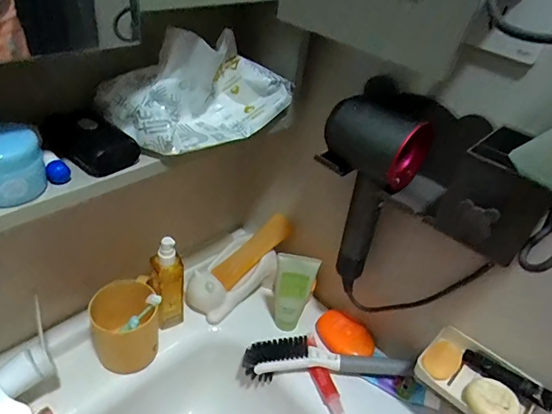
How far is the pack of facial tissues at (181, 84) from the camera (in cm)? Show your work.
Opposite edges: (117, 126), (233, 31)
Actual span across the line of sight ≈ 16.3 cm
Apparent span = sqrt((233 - 117)^2 + (126 - 31)^2) = 150 px
Focal length ≈ 420 px
Depth = focal length * actual span / apparent span = 420 * 16.3 / 150 = 45.6 cm
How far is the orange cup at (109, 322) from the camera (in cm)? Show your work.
Opposite edges: (125, 279), (125, 374)
Actual span across the line of sight ≈ 12.8 cm
Apparent span = 374 - 279 = 95 px
Depth = focal length * actual span / apparent span = 420 * 12.8 / 95 = 56.6 cm
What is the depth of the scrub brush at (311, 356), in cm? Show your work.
Opposite edges: (243, 369), (413, 363)
Actual span across the line of sight ≈ 24.0 cm
Apparent span = sqrt((413 - 243)^2 + (369 - 363)^2) = 170 px
Depth = focal length * actual span / apparent span = 420 * 24.0 / 170 = 59.3 cm
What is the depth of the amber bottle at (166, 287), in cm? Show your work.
Opposite edges: (166, 236), (165, 329)
Actual span across the line of sight ≈ 13.1 cm
Apparent span = sqrt((166 - 165)^2 + (329 - 236)^2) = 93 px
Depth = focal length * actual span / apparent span = 420 * 13.1 / 93 = 59.2 cm
